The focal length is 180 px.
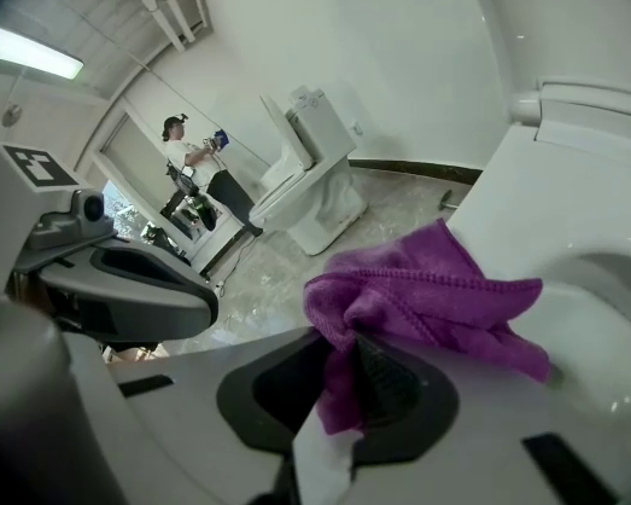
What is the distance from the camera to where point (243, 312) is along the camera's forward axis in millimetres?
1322

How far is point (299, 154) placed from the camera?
31.00 inches

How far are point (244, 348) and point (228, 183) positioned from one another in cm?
211.7

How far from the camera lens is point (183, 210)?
2.736 metres

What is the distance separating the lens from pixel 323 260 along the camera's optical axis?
106.8 cm

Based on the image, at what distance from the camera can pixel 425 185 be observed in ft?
2.810

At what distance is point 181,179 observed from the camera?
1629 mm

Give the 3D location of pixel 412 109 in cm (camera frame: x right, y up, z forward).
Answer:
(42.7, 65.7, 61.7)

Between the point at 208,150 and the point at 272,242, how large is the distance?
118.8cm

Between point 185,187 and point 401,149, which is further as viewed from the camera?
point 185,187

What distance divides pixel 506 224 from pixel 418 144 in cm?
94.1

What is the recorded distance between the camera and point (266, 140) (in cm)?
230.6

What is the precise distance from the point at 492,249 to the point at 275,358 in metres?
0.151

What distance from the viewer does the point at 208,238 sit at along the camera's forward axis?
272.8 centimetres

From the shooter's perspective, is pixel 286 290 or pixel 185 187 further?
pixel 185 187

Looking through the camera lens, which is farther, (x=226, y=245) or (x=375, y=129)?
(x=226, y=245)

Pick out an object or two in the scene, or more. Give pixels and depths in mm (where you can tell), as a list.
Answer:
- seat (627,255)
- cloth (432,290)
- person (185,154): 1489 mm

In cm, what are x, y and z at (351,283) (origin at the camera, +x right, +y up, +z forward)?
(2.1, -1.9, 10.7)
